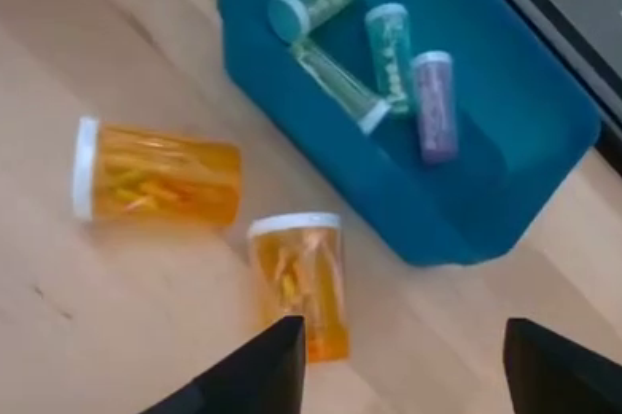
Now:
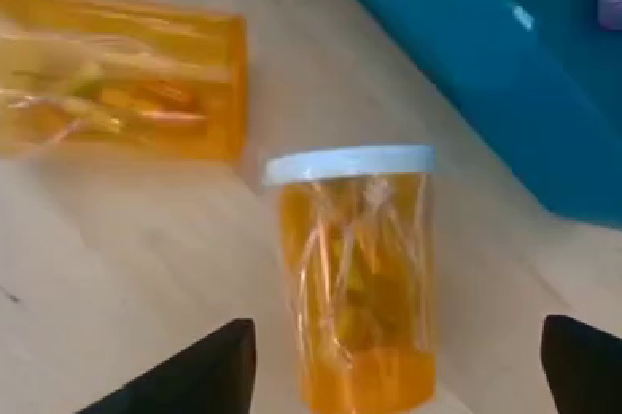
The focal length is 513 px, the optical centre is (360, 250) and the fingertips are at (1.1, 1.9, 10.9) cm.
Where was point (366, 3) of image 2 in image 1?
[299, 146]
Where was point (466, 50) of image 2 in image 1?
[357, 167]
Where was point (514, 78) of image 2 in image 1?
[384, 181]
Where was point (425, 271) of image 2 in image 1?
[342, 284]
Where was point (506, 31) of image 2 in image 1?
[376, 160]
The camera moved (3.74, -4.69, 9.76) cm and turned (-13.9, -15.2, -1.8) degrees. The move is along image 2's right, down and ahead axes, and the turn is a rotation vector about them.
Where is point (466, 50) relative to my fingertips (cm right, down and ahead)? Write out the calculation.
In image 1: (357, 167)
Lens distortion: small
Corrected for the turn = (357, 167) rotated by (13.9, 15.2, 1.8) degrees = (507, 27)
Shift in x = 507 - 466 = 41 px
Pixels from centre = 507 - 360 = 147 px
Depth = (focal length * move right - pixels from centre * move ahead) / shift = (513 * 3.74 - 147 * 9.76) / 41 = (1918.62 - 1434.72) / 41 = 483.9 / 41 = 11.8 cm
Right of the camera = (x - centre x) * depth / focal length = (466 - 360) * 11.8 / 513 = 2.4 cm
Down from the camera = (y - centre y) * depth / focal length = (50 - 250) * 11.8 / 513 = -4.6 cm
Offset = (right, down, depth) - fingertips = (2.4, -4.6, 11.8) - (1.1, 1.9, 10.9) = (1.3, -6.5, 0.9) cm
Between the fingers? no
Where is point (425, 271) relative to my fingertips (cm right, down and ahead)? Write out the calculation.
In image 1: (342, 284)
Lens distortion: small
Corrected for the turn = (342, 284) rotated by (13.9, 15.2, 1.8) degrees = (483, 159)
Shift in y = 159 - 271 = -112 px
Pixels from centre = 159 - 250 = -91 px
Depth = (focal length * move down - pixels from centre * move ahead) / shift = (513 * (-4.69) - (-91) * 9.76) / (-112) = (-2405.97 - (-888.16)) / (-112) = -1517.81 / (-112) = 13.6 cm
Right of the camera = (x - centre x) * depth / focal length = (425 - 360) * 13.6 / 513 = 1.7 cm
Down from the camera = (y - centre y) * depth / focal length = (271 - 250) * 13.6 / 513 = 0.6 cm
Offset = (right, down, depth) - fingertips = (1.7, 0.6, 13.6) - (1.1, 1.9, 10.9) = (0.6, -1.3, 2.7) cm
Between the fingers? no
